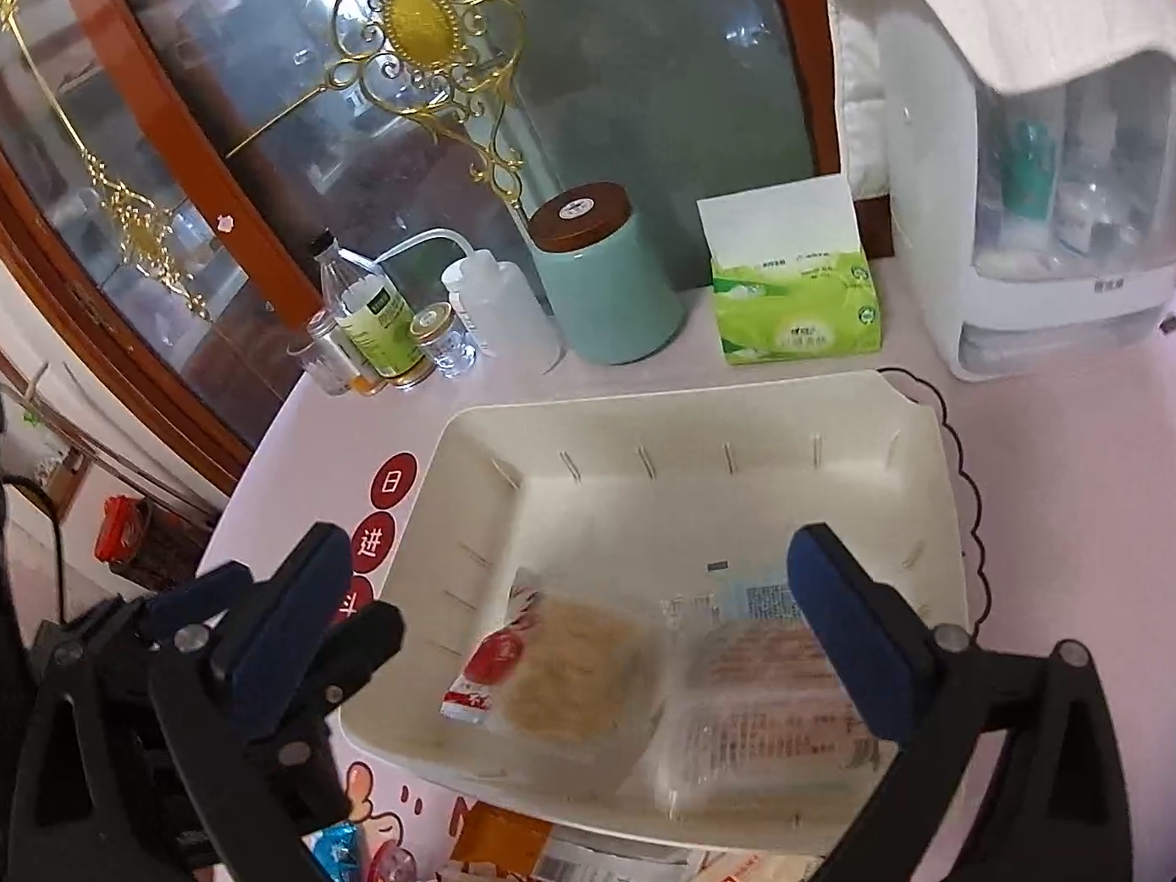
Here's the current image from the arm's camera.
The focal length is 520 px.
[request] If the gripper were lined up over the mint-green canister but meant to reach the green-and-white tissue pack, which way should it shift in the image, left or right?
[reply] right
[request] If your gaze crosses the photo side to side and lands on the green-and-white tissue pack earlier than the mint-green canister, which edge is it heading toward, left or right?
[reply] left
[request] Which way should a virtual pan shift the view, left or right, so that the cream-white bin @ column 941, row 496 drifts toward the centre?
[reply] right
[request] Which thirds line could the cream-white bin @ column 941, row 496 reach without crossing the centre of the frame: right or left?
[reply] right
